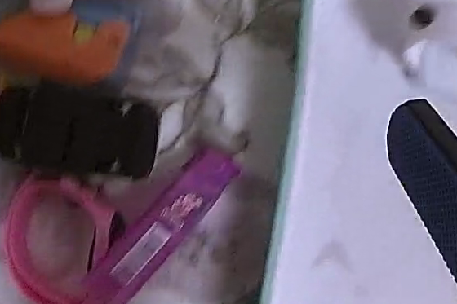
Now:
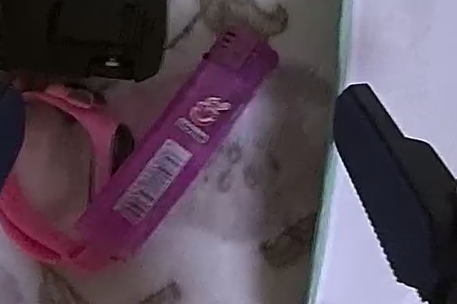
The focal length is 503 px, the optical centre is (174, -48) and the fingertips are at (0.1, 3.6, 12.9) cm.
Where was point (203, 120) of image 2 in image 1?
[181, 211]
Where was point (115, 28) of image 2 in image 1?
[116, 140]
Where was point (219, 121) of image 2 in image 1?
[193, 213]
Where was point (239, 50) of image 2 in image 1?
[211, 161]
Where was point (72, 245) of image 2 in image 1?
[70, 301]
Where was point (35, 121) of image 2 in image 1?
[45, 205]
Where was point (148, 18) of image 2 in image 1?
[143, 134]
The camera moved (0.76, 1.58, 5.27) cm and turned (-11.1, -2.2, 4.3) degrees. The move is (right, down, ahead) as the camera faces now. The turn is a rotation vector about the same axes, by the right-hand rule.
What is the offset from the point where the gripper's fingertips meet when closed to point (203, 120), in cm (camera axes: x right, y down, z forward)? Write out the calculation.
Match in image 1: (181, 211)
Lens distortion: too large to triangulate
Depth by eye ≈ 14.1 cm
Right of the camera ≈ 0.8 cm
Down from the camera ≈ 4.9 cm
Offset = (right, down, depth) - fingertips = (0.8, 4.9, 14.1) - (0.1, 3.6, 12.9) = (0.7, 1.3, 1.2) cm
Is that point where the fingertips would close? maybe
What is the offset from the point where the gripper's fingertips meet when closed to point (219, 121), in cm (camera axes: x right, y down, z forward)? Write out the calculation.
Match in image 1: (193, 213)
Lens distortion: too large to triangulate
Depth by eye ≈ 14.3 cm
Right of the camera ≈ 1.3 cm
Down from the camera ≈ 5.0 cm
Offset = (right, down, depth) - fingertips = (1.3, 5.0, 14.3) - (0.1, 3.6, 12.9) = (1.2, 1.4, 1.4) cm
Is that point where the fingertips would close? maybe
